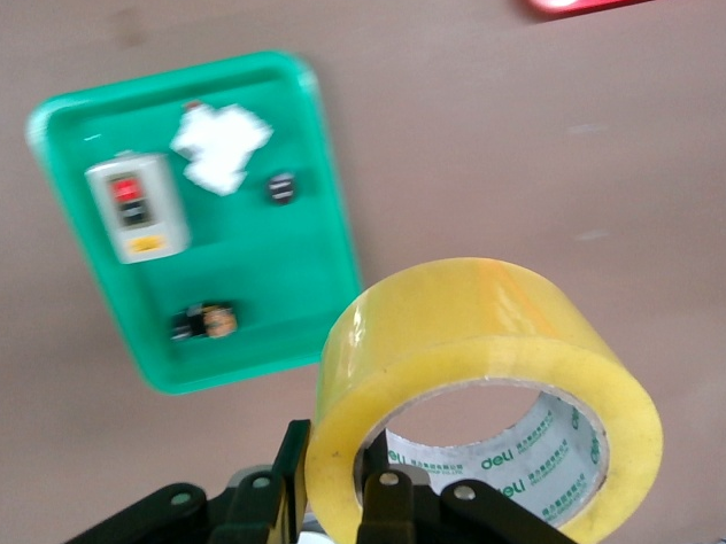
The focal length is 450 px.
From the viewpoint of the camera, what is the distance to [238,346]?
1.747ft

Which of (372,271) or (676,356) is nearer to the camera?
(372,271)

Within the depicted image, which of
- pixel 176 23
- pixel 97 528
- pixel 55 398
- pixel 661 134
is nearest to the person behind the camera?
pixel 97 528

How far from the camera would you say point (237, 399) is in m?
0.560

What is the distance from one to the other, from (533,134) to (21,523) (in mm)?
813

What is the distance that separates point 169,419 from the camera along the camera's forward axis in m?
0.560

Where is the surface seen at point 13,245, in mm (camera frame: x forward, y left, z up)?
(464, 366, 28)

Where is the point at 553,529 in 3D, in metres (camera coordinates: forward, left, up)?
(0.094, -0.041, -0.055)

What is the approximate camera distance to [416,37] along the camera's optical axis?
43.7cm

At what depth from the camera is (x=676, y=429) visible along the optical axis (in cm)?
66.5

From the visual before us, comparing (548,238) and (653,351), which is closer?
(548,238)

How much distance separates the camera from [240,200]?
18.60 inches

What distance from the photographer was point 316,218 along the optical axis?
0.487 metres

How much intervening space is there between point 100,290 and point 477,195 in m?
0.433

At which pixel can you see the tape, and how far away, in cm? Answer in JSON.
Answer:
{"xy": [477, 341], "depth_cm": 11.5}

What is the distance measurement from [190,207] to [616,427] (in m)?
0.442

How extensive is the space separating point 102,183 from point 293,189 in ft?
0.564

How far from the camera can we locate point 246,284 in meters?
0.507
